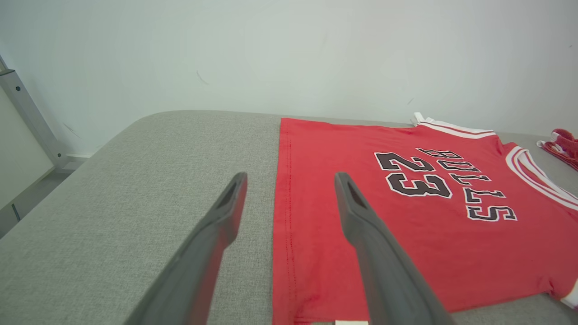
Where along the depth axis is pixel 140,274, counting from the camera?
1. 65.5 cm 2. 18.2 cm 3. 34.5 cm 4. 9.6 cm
2
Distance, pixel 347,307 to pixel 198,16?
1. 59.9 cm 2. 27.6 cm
1
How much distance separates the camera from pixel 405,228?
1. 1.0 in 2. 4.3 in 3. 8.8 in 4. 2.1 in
3
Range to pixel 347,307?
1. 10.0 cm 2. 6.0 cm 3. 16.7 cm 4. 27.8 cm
3
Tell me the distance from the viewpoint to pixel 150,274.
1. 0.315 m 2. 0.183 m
2
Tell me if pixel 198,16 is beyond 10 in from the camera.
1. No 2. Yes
2
